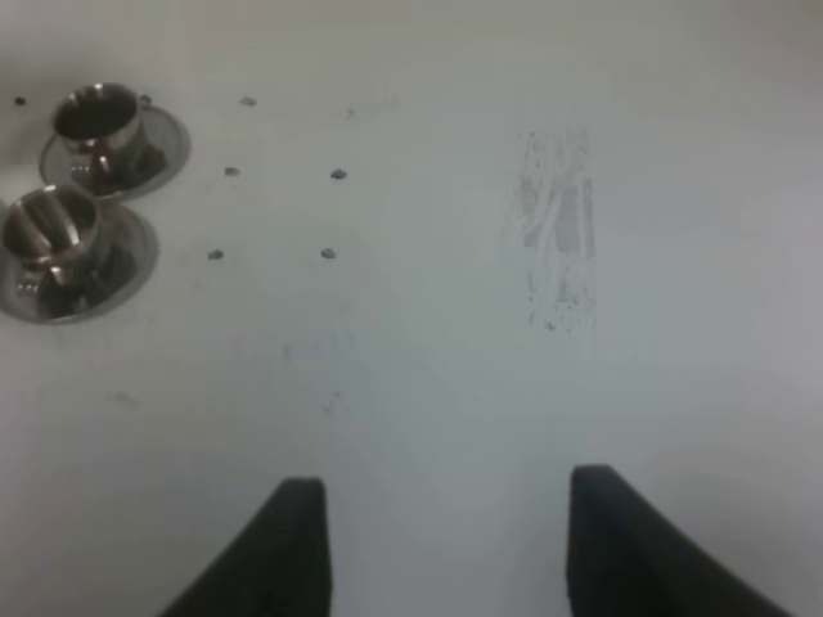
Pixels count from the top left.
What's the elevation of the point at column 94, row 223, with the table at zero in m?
roughly 0.035 metres
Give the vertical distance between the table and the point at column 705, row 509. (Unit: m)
roughly 0.000 metres
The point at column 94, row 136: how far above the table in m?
roughly 0.026 metres
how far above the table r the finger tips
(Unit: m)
roughly 0.235 metres
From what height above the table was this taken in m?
roughly 0.349 metres
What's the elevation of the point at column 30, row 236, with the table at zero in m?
roughly 0.026 metres
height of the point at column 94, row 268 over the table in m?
roughly 0.017 metres
